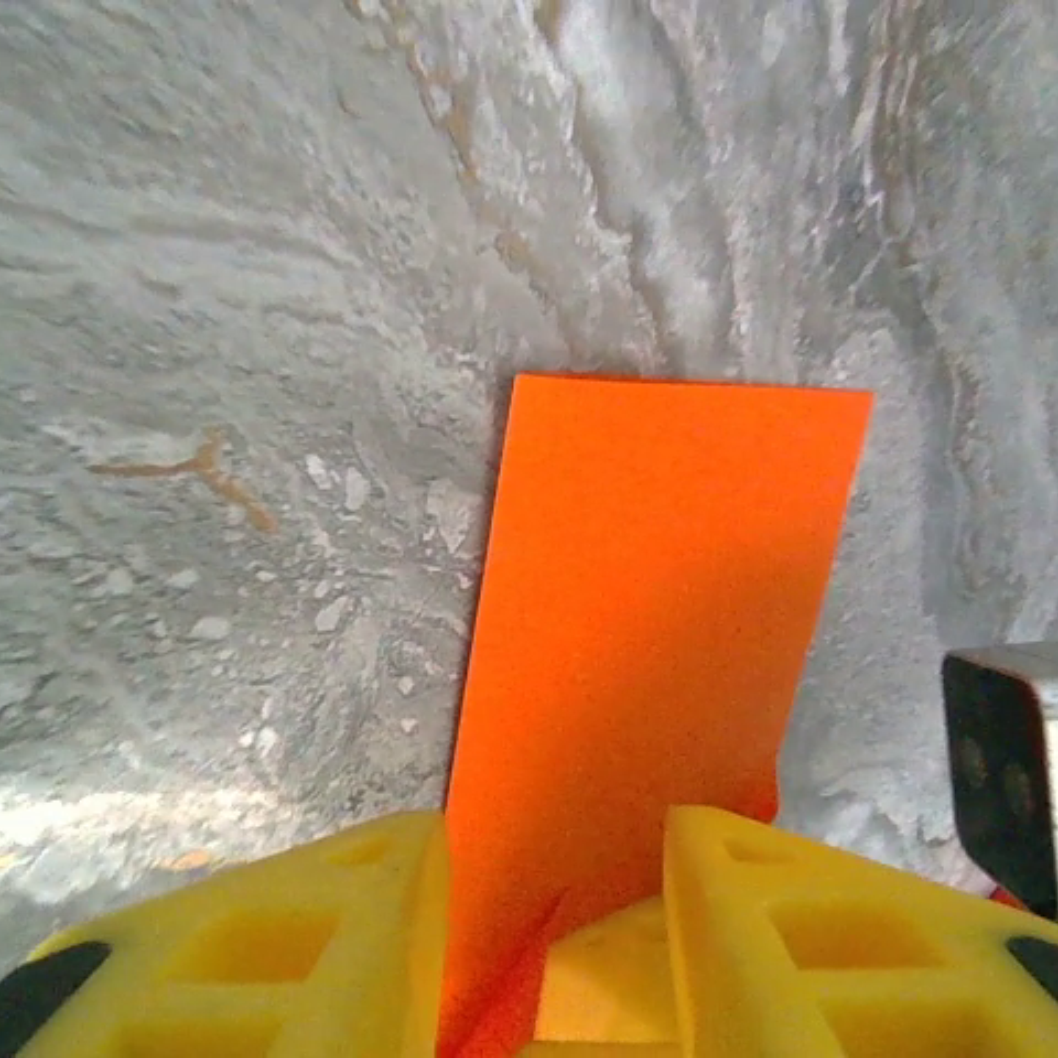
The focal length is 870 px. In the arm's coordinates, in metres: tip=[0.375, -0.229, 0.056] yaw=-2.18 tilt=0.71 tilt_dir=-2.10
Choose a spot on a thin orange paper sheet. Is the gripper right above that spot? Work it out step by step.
Thin orange paper sheet: pixel (668, 512)
Spot straight below the gripper: (366, 699)
Offset right in the picture ≈ 0.059 m
Offset up in the picture ≈ 0.013 m
Picture right, in the arm's axes = (cos(yaw), sin(yaw)) = (cos(-2.18), sin(-2.18)) = (-0.572, -0.820)
Picture up, in the arm's axes = (-sin(yaw), cos(yaw)) = (0.820, -0.572)
Move = offset right · picture right + offset up · picture up = 0.059 · (-0.572, -0.820) + 0.013 · (0.820, -0.572) = (-0.023, -0.056) m
New position = tip + move = (0.375, -0.229) + (-0.023, -0.056) = (0.352, -0.285) m
Distance to move = √((-0.023)² + (-0.056)²) = 0.061 m
Lined up (within 0.02 m)? 0.061 ≥ 0.02, so no
